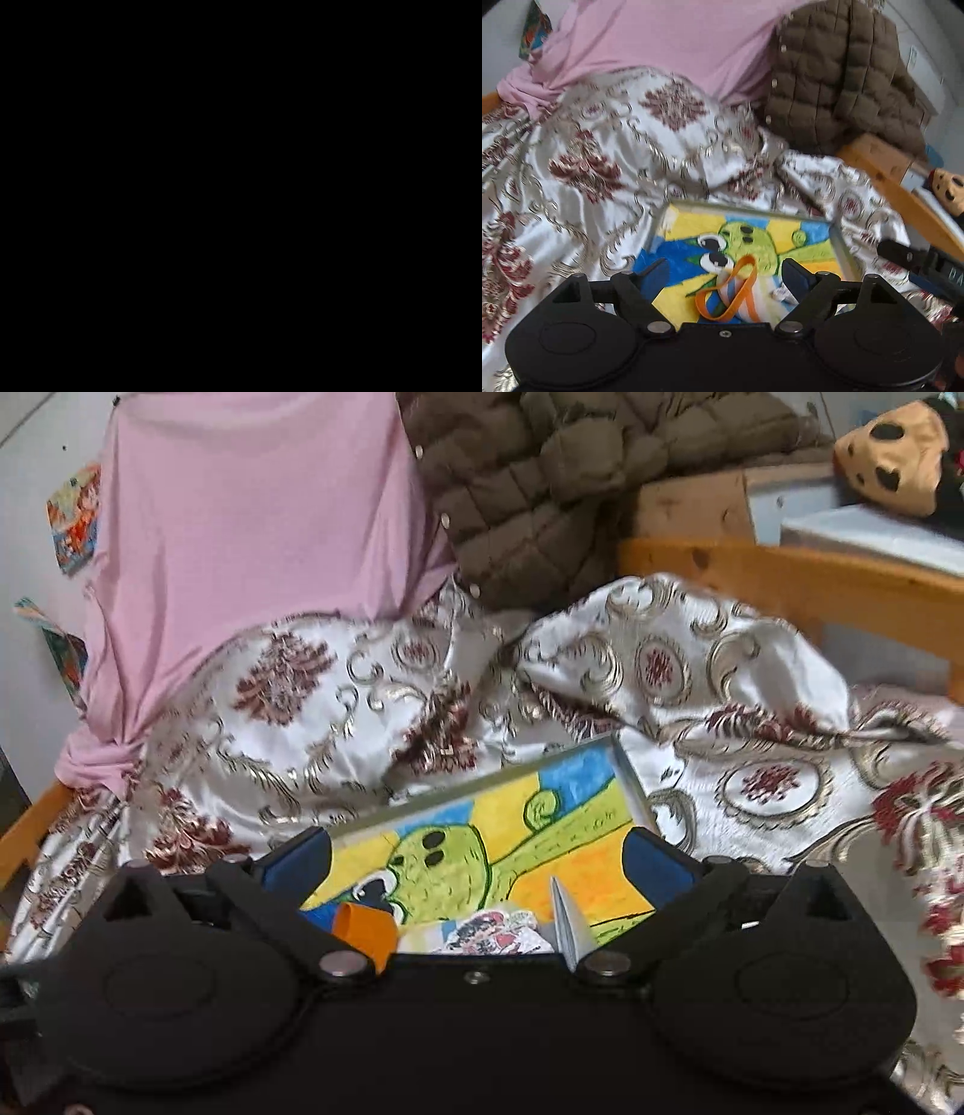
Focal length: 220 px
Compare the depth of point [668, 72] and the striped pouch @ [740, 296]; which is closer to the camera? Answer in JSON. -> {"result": "striped pouch @ [740, 296]"}
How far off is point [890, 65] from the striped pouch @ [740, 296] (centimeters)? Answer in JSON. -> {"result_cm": 74.2}
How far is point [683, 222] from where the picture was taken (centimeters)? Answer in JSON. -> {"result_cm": 42.6}
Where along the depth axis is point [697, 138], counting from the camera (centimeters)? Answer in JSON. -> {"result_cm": 49.9}
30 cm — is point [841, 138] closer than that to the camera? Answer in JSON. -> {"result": false}
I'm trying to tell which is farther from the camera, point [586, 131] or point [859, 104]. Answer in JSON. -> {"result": "point [859, 104]"}
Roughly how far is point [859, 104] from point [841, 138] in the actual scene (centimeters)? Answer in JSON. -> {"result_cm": 13.6}
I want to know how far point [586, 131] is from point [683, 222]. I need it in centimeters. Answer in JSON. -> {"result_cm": 29.0}
